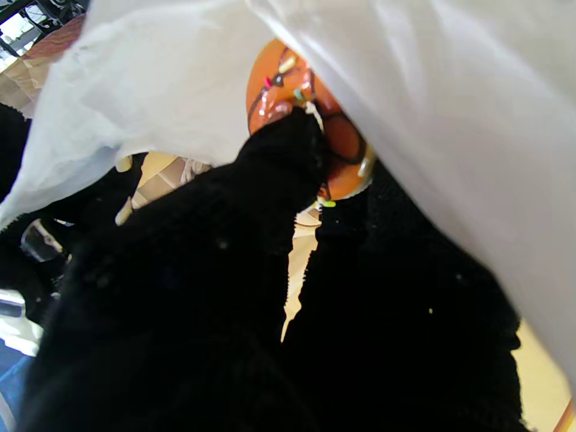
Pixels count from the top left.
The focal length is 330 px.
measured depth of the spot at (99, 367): 5.4 centimeters
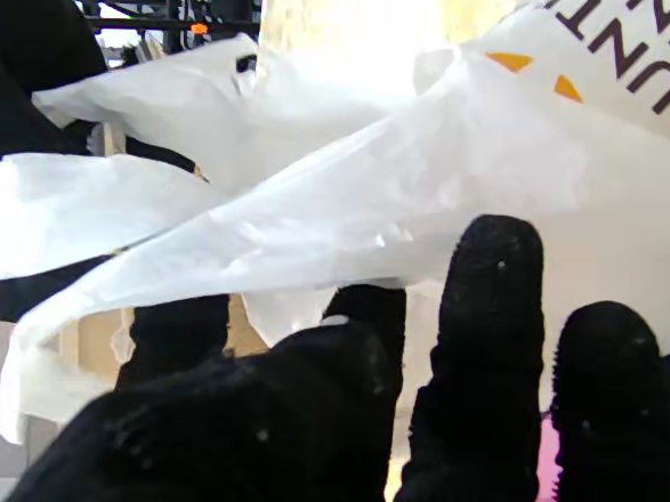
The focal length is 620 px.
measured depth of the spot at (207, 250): 12.4 centimeters
